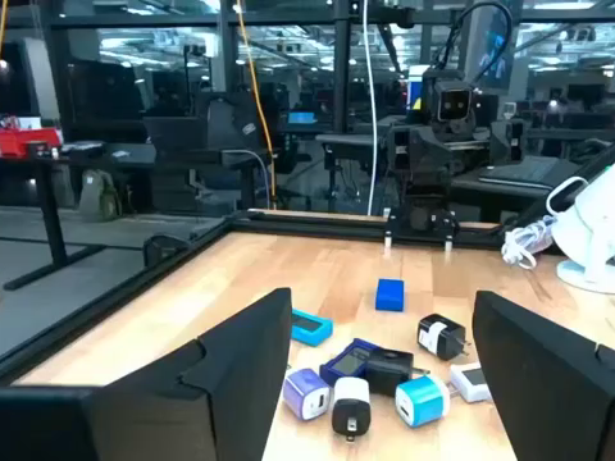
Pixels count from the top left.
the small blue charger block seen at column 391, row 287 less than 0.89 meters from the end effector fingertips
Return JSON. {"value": true}
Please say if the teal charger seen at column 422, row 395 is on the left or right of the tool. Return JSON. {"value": "right"}
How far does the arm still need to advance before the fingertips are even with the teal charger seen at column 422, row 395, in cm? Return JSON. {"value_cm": 17.3}
